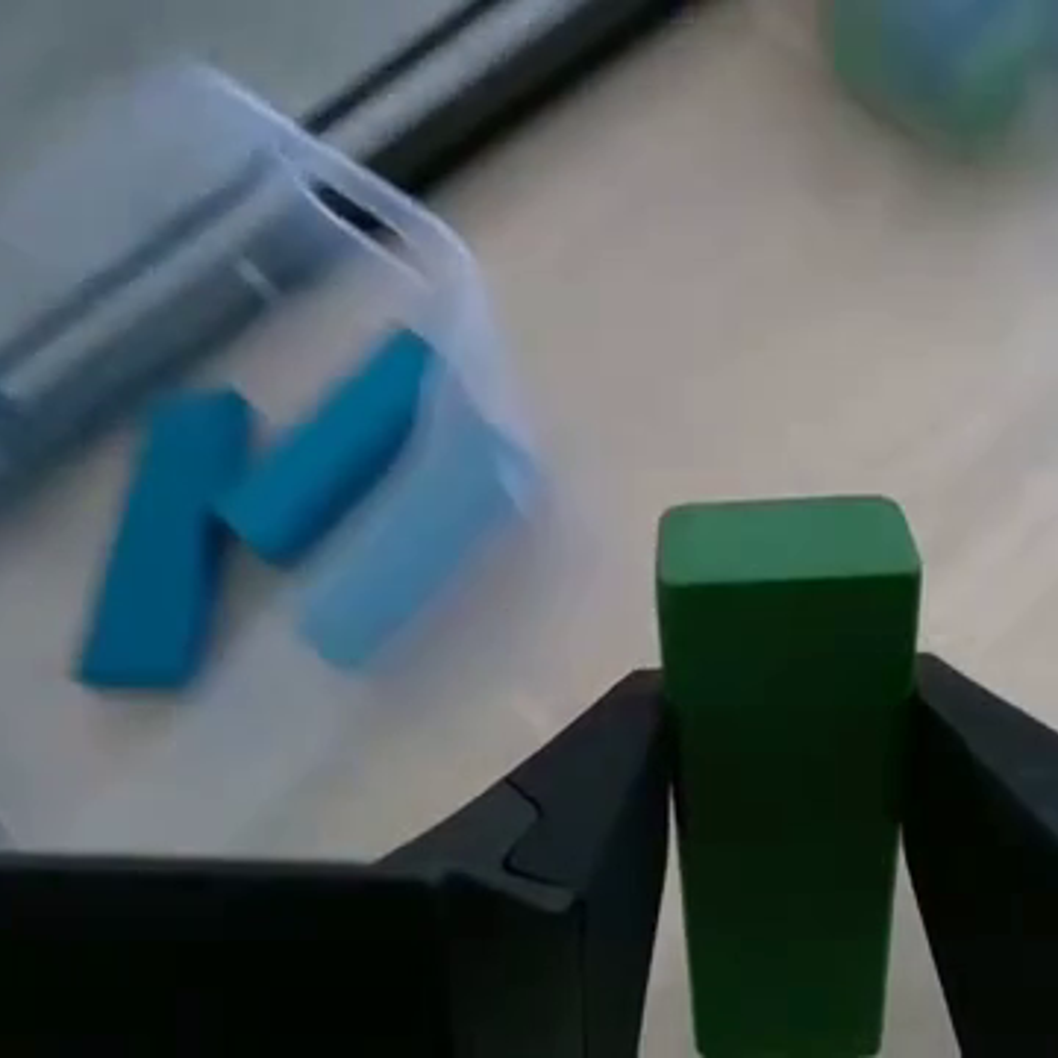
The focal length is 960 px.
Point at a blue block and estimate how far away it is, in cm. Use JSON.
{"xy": [148, 633], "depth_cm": 25.2}
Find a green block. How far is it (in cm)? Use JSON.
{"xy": [786, 571], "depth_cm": 8.6}
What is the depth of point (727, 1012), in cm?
11.2
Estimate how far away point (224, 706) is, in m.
0.25
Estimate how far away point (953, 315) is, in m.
0.26
